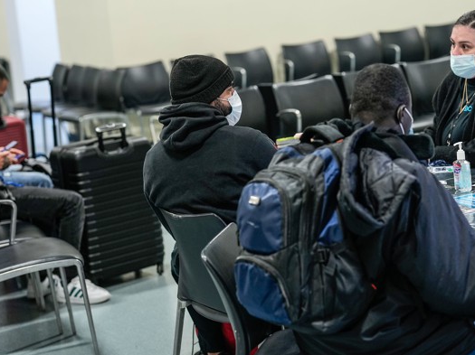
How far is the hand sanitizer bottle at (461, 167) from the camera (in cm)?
291.2
